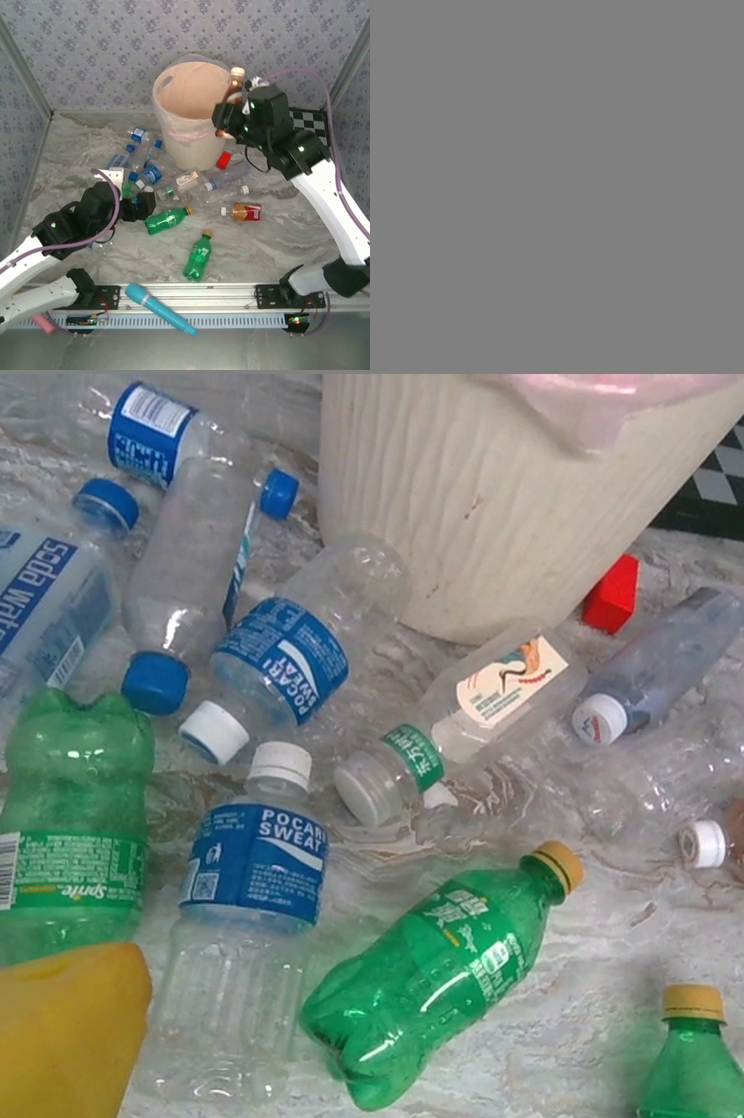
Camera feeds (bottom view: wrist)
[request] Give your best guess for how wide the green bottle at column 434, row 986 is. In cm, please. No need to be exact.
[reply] 6 centimetres.
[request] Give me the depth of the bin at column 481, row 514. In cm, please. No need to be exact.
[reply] 32 centimetres.
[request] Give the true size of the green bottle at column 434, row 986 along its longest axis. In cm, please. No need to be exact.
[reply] 14 centimetres.
